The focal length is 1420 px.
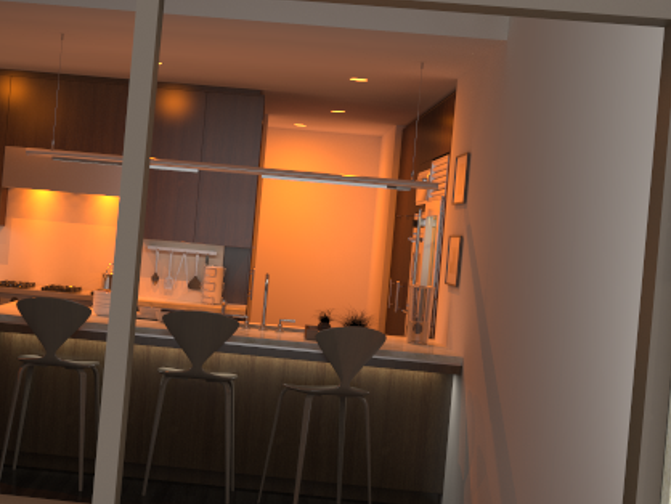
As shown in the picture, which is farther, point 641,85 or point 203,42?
point 203,42

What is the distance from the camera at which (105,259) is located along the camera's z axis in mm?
11141

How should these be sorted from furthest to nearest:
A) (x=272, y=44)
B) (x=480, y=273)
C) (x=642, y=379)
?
(x=272, y=44)
(x=480, y=273)
(x=642, y=379)

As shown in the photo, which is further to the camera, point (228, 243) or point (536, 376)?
point (228, 243)

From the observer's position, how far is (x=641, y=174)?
4.60 metres

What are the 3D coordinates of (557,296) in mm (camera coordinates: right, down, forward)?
(853, 170, 5676)

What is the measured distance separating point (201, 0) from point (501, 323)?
225 cm

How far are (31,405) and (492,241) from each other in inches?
112

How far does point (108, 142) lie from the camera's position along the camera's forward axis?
1083cm

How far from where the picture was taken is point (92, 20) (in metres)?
7.77

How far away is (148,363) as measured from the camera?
8.20 meters

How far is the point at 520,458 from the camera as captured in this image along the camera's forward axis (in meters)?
6.13

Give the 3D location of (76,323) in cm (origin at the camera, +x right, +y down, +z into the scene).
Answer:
(-141, 39, 768)

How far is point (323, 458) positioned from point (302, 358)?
26.9 inches

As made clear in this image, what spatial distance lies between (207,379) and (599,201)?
10.8 ft

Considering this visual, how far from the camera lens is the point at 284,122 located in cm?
1395

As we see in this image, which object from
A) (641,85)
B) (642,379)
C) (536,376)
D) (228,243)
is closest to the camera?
(642,379)

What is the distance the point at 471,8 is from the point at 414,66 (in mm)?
4680

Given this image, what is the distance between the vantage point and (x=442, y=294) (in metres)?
9.10

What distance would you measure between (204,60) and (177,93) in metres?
1.62

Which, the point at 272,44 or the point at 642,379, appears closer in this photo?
the point at 642,379

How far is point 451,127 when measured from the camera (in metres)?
9.64

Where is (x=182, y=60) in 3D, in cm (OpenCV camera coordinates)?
(-101, -127, 936)
